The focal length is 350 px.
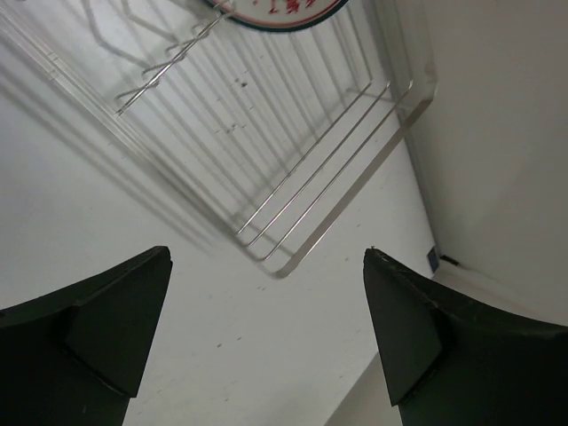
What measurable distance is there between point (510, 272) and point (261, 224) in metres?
0.621

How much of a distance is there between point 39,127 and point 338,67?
1.150ft

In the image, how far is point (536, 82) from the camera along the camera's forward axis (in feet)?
1.319

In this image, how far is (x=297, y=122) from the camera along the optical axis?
452mm

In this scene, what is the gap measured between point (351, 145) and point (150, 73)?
0.317 meters

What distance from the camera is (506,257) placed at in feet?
2.401

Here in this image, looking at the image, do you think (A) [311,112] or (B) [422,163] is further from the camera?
(B) [422,163]

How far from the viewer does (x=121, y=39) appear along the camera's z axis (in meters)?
0.297

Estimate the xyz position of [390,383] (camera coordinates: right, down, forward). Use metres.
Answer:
(0.037, 0.054, 0.113)

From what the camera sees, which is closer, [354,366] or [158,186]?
[158,186]

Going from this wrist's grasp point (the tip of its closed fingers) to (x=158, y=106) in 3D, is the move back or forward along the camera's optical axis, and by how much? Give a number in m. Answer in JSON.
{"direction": "forward", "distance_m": 0.187}

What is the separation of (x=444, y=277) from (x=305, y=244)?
595mm

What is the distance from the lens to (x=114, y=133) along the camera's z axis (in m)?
0.322

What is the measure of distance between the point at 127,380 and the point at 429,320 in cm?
9.2

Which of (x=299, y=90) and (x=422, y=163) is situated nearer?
(x=299, y=90)

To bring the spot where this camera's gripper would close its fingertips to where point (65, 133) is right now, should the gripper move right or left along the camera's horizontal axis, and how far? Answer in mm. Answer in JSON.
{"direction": "left", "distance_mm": 177}

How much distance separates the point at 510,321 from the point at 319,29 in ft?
1.398

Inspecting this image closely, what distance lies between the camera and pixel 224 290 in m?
0.483

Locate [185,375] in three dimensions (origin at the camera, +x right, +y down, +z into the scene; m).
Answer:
(-0.131, 0.229, 0.497)

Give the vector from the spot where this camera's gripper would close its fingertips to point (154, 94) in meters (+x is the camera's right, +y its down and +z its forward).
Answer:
(-0.111, -0.133, 0.181)

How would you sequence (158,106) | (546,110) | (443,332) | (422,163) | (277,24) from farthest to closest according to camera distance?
(422,163), (546,110), (158,106), (277,24), (443,332)

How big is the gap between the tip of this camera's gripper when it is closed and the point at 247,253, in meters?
0.338

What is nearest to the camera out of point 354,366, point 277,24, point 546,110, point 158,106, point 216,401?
point 277,24

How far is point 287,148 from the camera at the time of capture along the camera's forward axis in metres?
0.458

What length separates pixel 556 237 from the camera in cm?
58.1

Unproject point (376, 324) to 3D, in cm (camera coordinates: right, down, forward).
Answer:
(3.7, 4.0, 12.9)

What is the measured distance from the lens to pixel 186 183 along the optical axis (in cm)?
38.6
